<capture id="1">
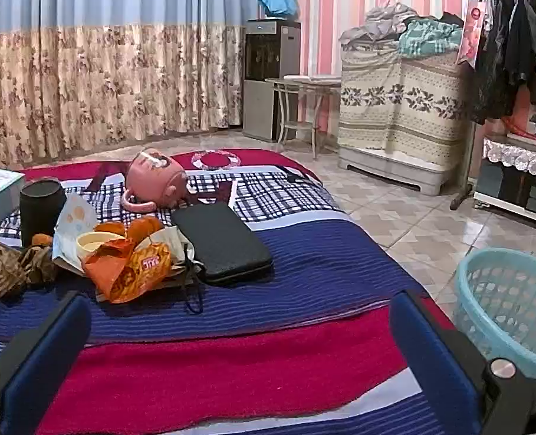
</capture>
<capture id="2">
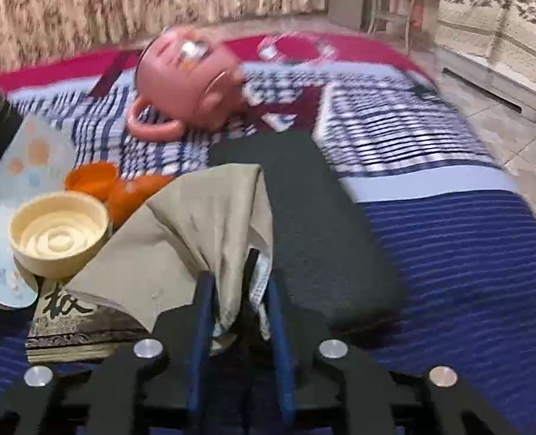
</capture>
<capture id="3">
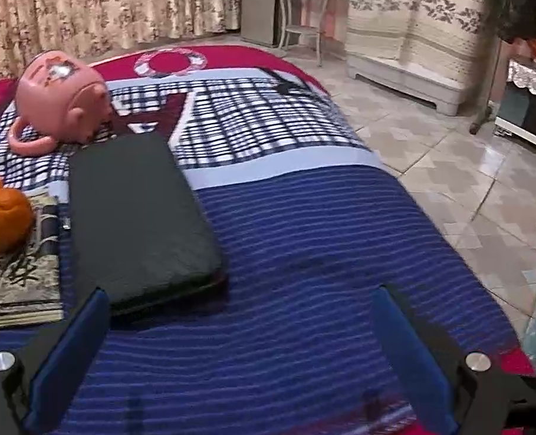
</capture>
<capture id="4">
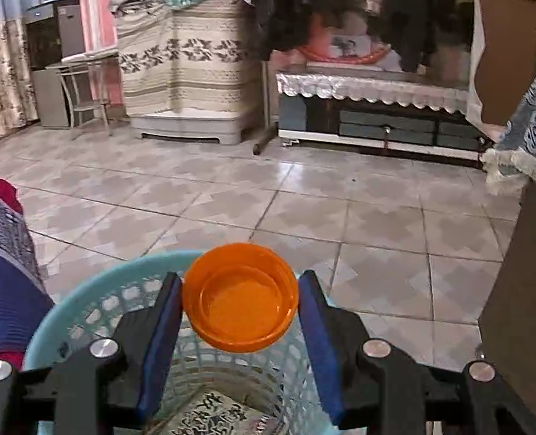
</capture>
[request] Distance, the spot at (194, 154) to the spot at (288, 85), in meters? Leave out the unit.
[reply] 0.62
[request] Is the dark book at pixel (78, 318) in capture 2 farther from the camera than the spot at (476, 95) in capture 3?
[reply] No.
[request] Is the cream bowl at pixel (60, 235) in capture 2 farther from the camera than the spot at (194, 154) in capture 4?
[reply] No.
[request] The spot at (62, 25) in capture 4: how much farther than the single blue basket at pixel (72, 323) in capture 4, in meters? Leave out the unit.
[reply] 1.84
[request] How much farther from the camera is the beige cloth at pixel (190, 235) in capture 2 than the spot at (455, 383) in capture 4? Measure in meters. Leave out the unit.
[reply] 0.07
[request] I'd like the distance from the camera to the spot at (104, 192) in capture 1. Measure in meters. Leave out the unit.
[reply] 0.53
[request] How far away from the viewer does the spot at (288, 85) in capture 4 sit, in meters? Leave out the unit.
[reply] 1.79
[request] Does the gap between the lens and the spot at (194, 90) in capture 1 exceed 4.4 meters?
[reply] No.
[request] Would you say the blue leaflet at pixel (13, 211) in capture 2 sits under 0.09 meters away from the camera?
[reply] No.
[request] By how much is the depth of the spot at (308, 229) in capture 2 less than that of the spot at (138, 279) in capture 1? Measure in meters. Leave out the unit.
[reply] 0.12
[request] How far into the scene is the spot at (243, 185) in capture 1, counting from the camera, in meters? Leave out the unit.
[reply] 0.58
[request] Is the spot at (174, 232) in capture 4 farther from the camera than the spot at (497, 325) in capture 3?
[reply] Yes.
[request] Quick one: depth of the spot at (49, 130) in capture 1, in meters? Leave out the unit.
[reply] 2.13
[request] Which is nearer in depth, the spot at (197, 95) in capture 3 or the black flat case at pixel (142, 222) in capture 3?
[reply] black flat case at pixel (142, 222) in capture 3
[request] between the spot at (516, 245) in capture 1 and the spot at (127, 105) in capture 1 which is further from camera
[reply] spot at (127, 105) in capture 1
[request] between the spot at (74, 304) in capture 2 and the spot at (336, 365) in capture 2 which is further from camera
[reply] spot at (74, 304) in capture 2
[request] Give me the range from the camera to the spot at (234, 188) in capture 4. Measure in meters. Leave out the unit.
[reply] 1.56
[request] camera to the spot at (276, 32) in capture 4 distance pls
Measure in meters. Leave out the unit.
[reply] 1.56
